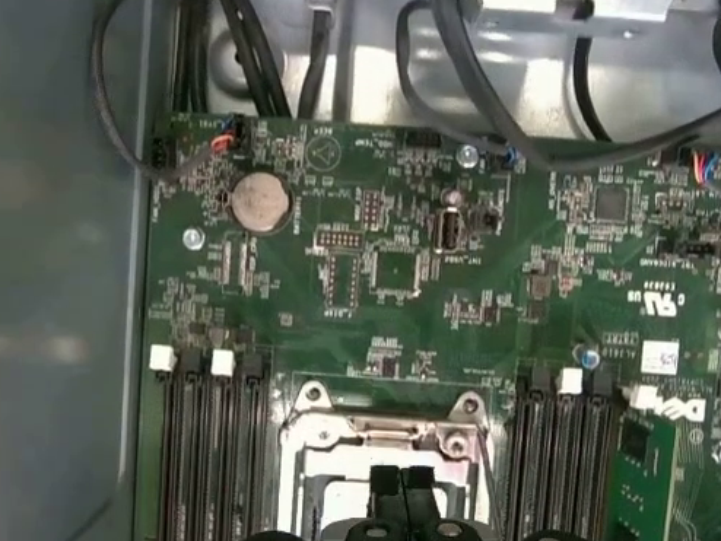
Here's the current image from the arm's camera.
- How far away from the viewer does point (406, 225) sit, in cm?
- approximately 20.4cm
- Need depth of the green board at pixel (269, 306) from the camera. Answer in cm.
- approximately 20.6cm
- how far away is point (688, 493) from the camera in this shot
Answer in cm.
- approximately 20.5cm
- Please report the distance between the lens and point (355, 433). Answer in cm.
- approximately 20.1cm
- What's the z-distance of point (82, 391) from the camera, in cm?
- approximately 17.3cm
- For this image, determine the depth of point (273, 139). Answer in cm.
- approximately 20.4cm
- Tell me the distance between the camera and point (235, 502). Answer in cm.
- approximately 20.8cm
